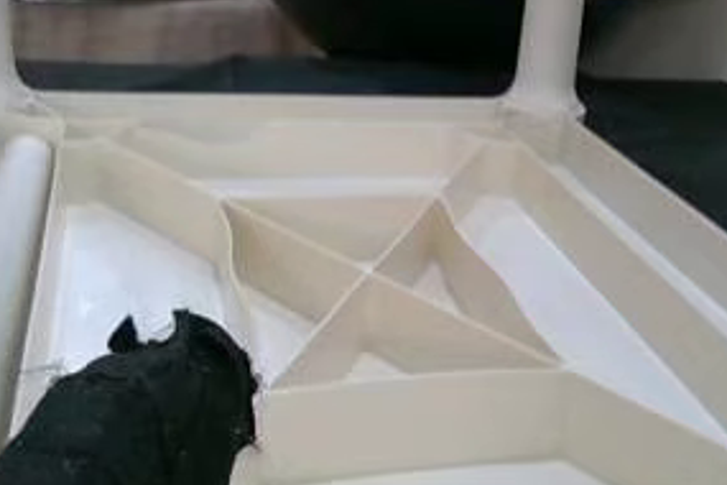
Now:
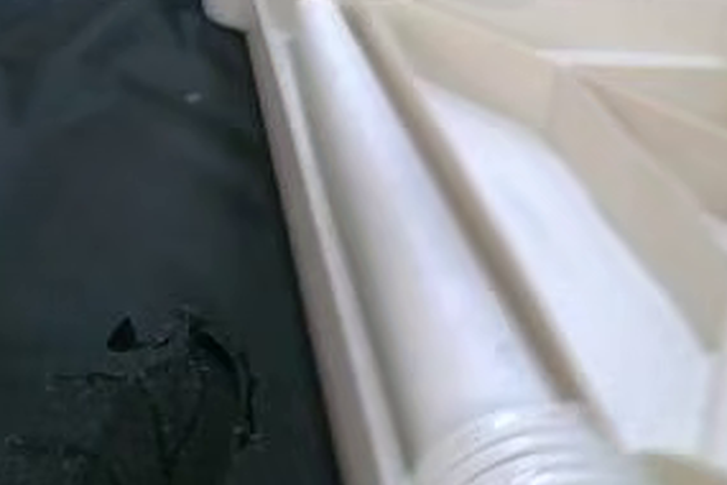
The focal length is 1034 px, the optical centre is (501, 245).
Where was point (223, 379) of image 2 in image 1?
on the gripper
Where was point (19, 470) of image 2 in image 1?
on the gripper
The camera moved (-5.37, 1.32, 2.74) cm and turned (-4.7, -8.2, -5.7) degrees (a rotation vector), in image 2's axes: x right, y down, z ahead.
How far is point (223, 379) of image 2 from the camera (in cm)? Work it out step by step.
In image 1: it moves with the camera, so can't triangulate
Depth by eye ~ 9.8 cm
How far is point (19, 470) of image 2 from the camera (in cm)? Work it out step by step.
In image 1: it moves with the camera, so can't triangulate
Depth by eye ~ 7.0 cm
